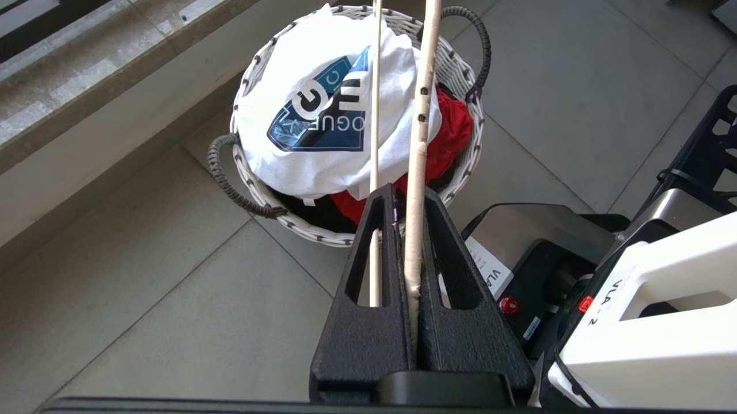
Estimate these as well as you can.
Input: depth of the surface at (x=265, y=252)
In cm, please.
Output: 80.9
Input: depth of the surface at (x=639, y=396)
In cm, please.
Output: 32.1
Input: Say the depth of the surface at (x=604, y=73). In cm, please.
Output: 106.1
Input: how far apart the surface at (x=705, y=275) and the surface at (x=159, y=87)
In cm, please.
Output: 80.5
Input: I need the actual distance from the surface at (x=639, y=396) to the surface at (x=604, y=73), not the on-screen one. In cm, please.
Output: 102.0
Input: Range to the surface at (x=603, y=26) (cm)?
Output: 110.2
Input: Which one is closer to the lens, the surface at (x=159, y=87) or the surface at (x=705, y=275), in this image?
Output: surface at (x=705, y=275)
